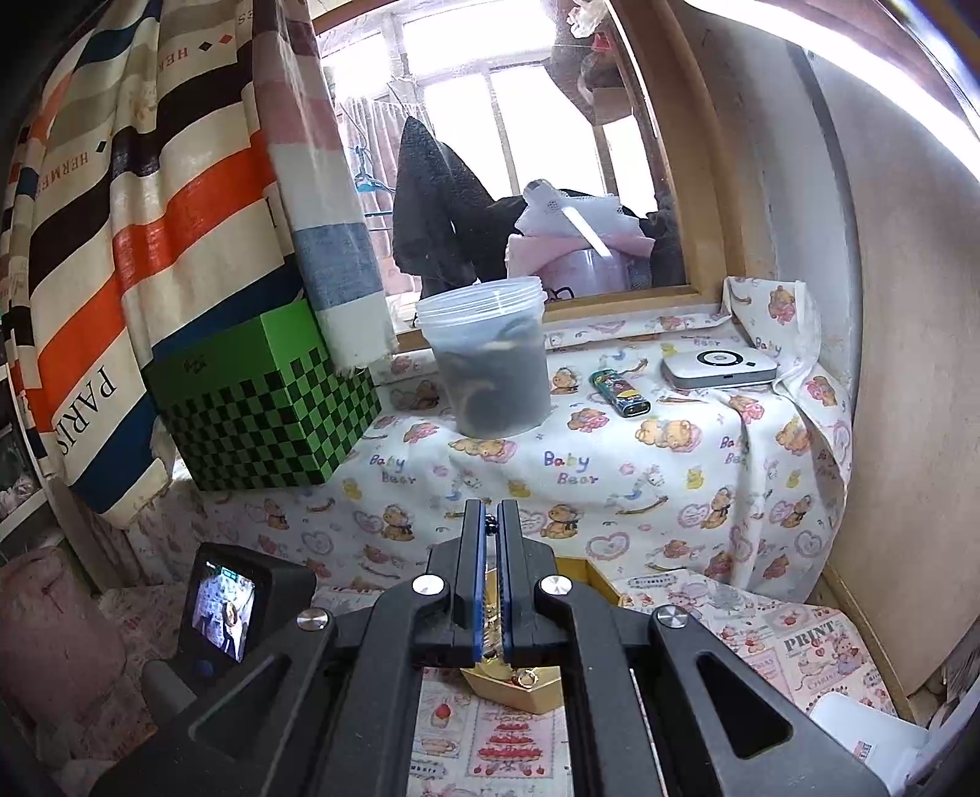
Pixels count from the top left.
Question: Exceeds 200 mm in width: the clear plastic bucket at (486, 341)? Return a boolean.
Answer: false

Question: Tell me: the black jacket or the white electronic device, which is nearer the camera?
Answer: white electronic device

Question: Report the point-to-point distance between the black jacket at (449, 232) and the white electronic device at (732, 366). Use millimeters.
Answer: 463

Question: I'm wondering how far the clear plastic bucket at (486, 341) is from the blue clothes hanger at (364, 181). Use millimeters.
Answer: 790

